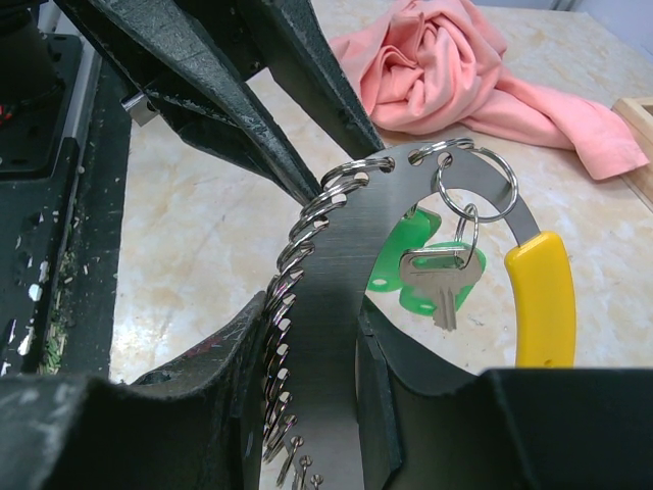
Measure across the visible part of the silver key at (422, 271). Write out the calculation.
Real size ~ 2.6 cm
Endpoints: (400, 261), (459, 290)
Size in the image = sqrt((459 - 400)**2 + (290 - 261)**2) = 66 px
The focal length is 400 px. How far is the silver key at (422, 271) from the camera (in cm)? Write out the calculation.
Distance = focal length * real size / size in the image = 400 * 2.6 / 66 = 15.8 cm
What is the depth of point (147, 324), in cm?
23.8
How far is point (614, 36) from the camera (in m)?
0.628
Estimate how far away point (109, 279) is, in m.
0.269
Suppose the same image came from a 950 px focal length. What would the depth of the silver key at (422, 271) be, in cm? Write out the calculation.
Distance = focal length * real size / size in the image = 950 * 2.6 / 66 = 37.4 cm
